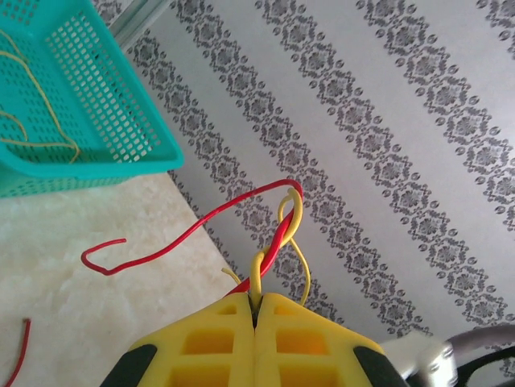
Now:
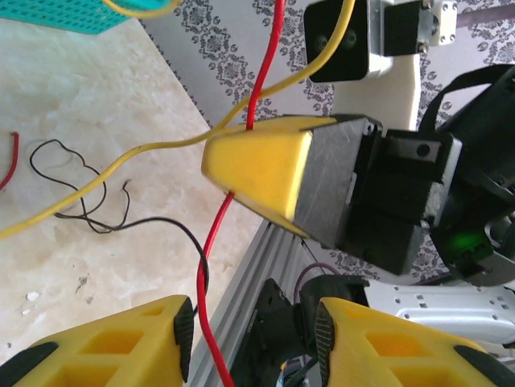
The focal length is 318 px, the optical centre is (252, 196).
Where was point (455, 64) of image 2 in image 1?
[455, 194]
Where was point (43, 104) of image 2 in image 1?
[59, 275]
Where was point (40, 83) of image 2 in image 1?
[58, 252]
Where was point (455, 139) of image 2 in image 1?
moved
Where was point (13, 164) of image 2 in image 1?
[20, 358]
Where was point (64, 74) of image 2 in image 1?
[82, 235]
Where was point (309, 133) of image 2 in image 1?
moved
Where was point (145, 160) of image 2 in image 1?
[153, 310]
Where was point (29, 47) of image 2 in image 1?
[53, 216]
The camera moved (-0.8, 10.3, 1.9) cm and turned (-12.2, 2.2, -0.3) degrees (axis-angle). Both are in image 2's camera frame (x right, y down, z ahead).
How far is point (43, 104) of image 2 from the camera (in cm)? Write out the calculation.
Same point in image 1: (59, 275)
Lens distortion: small
With the camera's turn undone = (59, 275) rotated by (12.2, -2.2, 0.3) degrees = (48, 206)
Parallax in y = 206 - 104 = 102 px
Pixels from centre = 206 - 196 = 10 px
Depth = (focal length * move down - pixels from centre * move ahead) / parallax = (318 * 10.3 - 10 * 1.9) / 102 = (3275.4 - 19) / 102 = 3256.4 / 102 = 31.9 cm
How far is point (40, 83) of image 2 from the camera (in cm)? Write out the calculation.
Same point in image 1: (58, 252)
Lens distortion: small
With the camera's turn undone = (58, 252) rotated by (12.2, -2.2, 0.3) degrees = (44, 183)
Parallax in y = 183 - 83 = 100 px
Pixels from centre = 183 - 196 = -13 px
Depth = (focal length * move down - pixels from centre * move ahead) / parallax = (318 * 10.3 - (-13) * 1.9) / 100 = (3275.4 - (-24.7)) / 100 = 3300.1 / 100 = 33.0 cm
